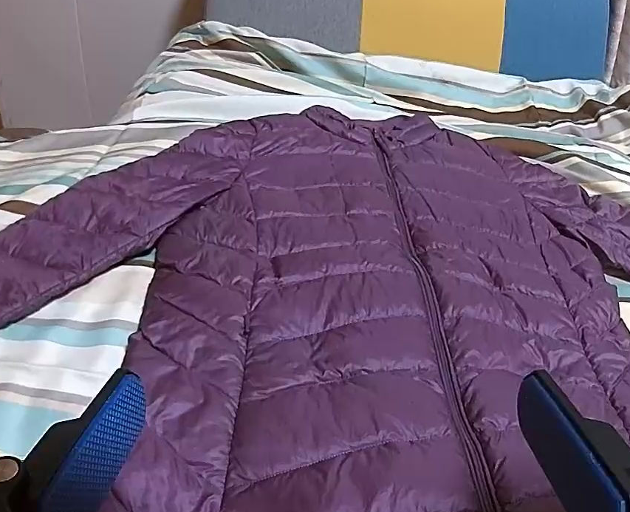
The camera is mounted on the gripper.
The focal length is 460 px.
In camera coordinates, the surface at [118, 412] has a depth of 9.4 cm.
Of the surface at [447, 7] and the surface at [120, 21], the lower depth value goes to the surface at [447, 7].
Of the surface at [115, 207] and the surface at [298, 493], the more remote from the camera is the surface at [115, 207].
